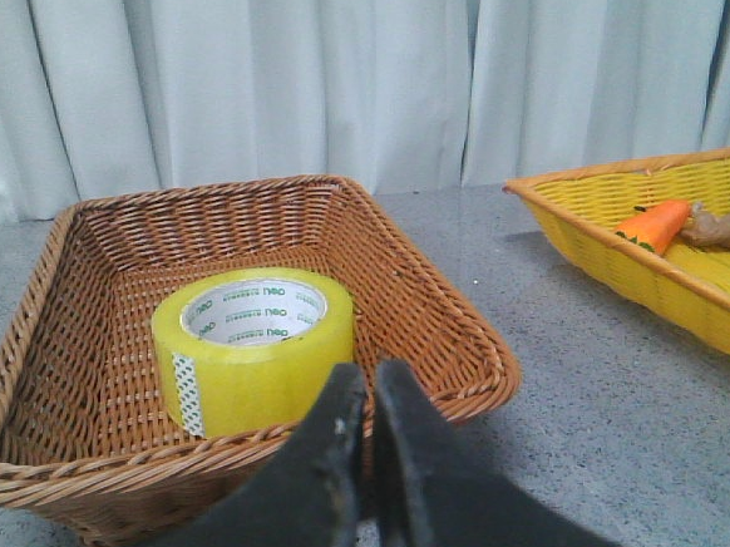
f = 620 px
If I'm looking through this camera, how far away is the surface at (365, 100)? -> 27.0 inches
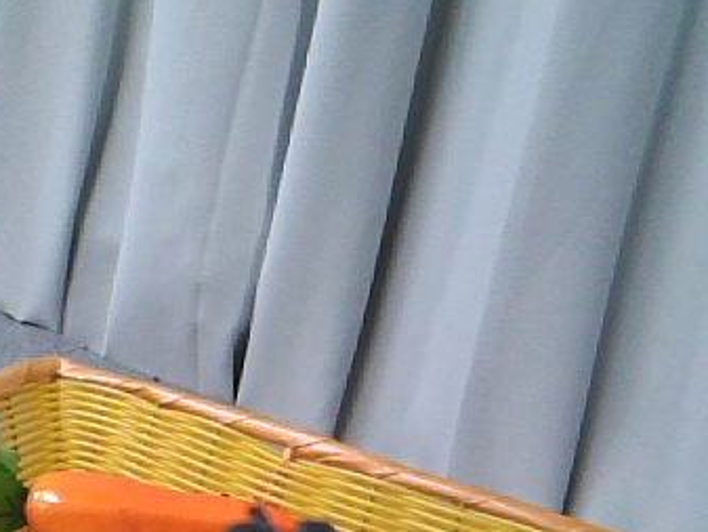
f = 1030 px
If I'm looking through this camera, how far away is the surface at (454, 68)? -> 27.0 inches
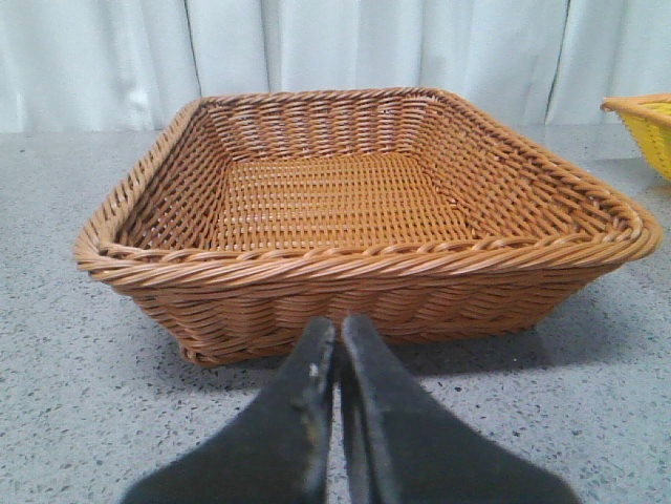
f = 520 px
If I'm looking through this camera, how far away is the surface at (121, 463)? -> 7.5 inches
